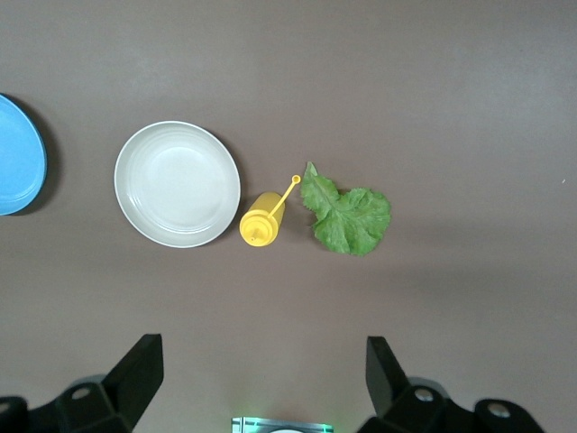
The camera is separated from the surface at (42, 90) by 54 cm.
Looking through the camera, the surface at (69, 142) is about 55 cm away.
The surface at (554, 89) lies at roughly 50 cm from the camera.
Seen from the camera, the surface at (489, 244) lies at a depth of 56 cm.
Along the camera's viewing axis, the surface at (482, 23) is 48 cm out.
